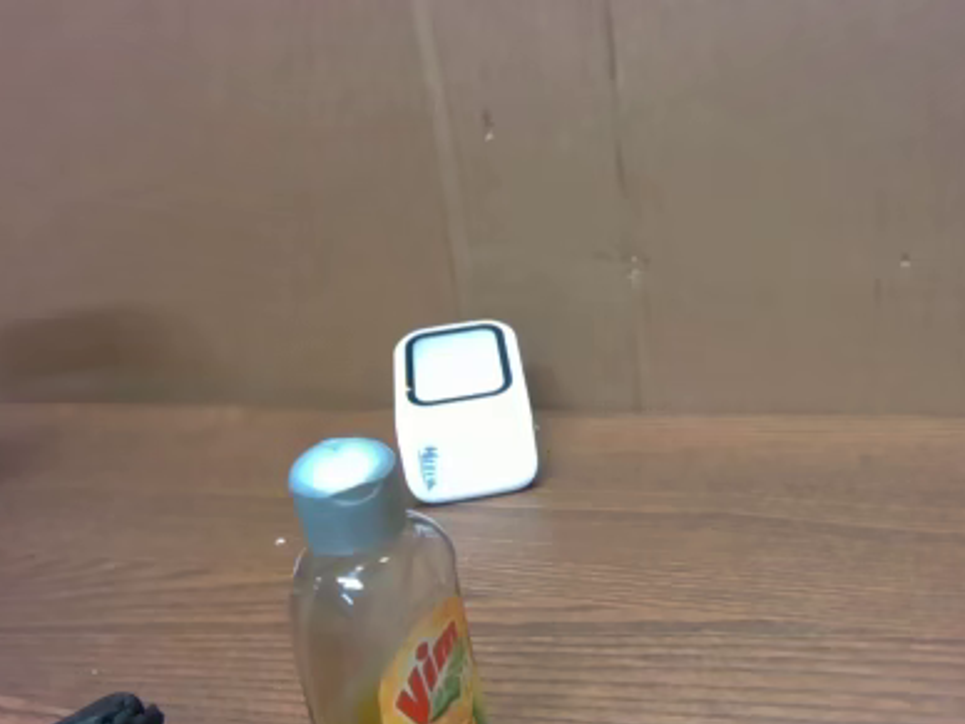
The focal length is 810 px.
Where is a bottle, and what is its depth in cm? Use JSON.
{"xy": [384, 658], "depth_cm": 23.9}
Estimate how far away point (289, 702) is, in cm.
38.4
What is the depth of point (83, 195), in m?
0.73
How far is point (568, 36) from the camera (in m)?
0.55
